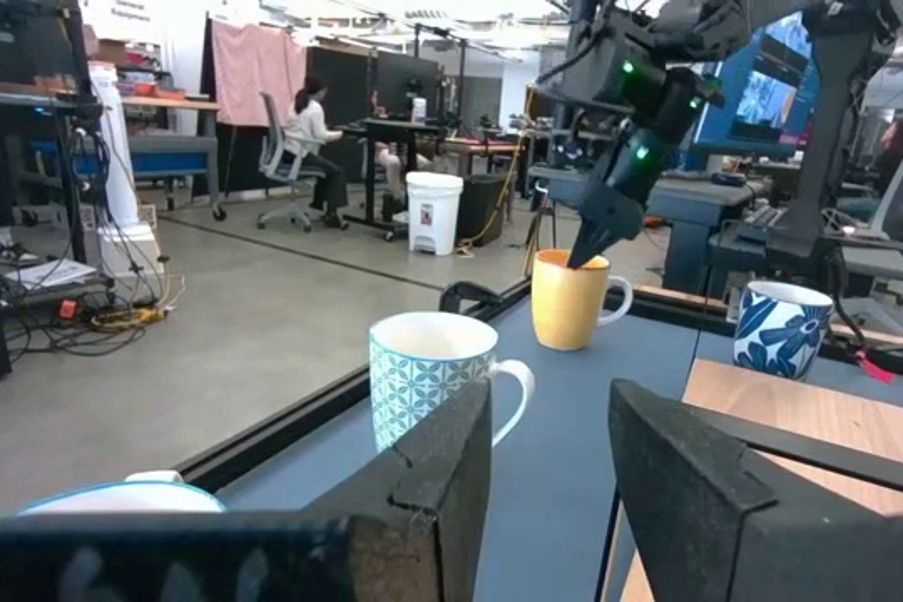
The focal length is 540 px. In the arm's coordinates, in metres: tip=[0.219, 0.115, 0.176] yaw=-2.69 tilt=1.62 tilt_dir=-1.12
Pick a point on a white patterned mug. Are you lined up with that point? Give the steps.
White patterned mug: at (410, 362)
Spot straight below the gripper: below the picture
Gap right in the picture ≈ -0.057 m
Gap up in the picture ≈ 0.190 m
Picture right, in the arm's axes = (cos(yaw), sin(yaw)) = (cos(-2.69), sin(-2.69)) = (-0.900, -0.436)
Picture up, in the arm's axes = (-sin(yaw), cos(yaw)) = (0.436, -0.900)
Move = gap right × picture right + gap up × picture up = -0.057 × (-0.900, -0.436) + 0.190 × (0.436, -0.900) = (0.134, -0.146) m
New position = tip + move = (0.219, 0.115) + (0.134, -0.146) = (0.353, -0.031) m
Length of the move = √(0.134² + (-0.146)²) = 0.198 m
Lined up (within 0.02 m)? 0.198 ≥ 0.02, so no
